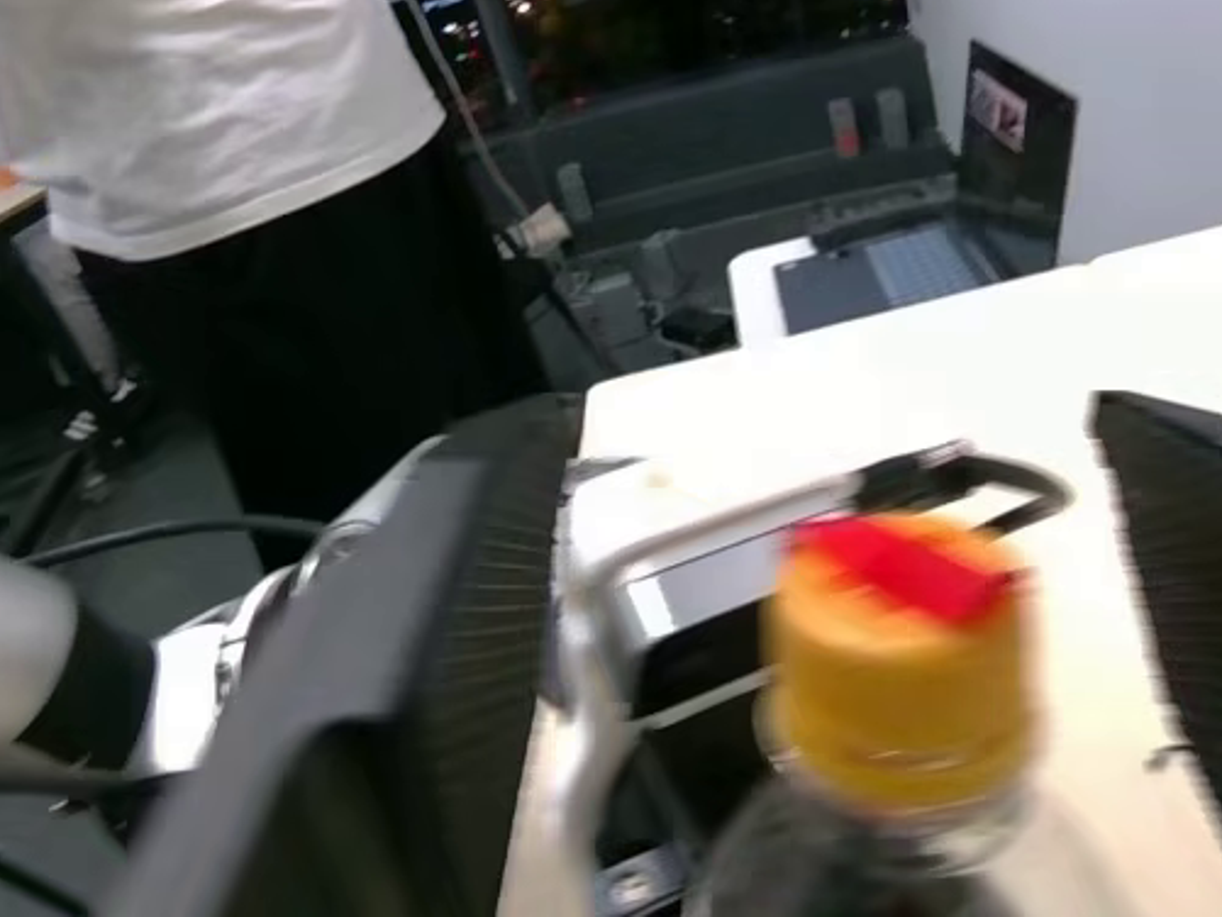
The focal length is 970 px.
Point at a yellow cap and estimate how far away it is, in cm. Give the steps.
Position in the image: (901, 703)
Edge pixels: (891, 515), (902, 807)
Apparent size = sqrt((902 - 891)^2 + (807 - 515)^2) = 292 px
Actual size ≈ 3.1 cm
Distance from the camera = focal length * actual size / apparent size = 970 * 3.1 / 292 = 10.3 cm
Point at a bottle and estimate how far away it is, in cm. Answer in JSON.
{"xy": [893, 808], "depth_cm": 10.0}
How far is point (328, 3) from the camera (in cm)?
85.4
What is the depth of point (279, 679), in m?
0.063
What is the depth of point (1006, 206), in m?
1.016
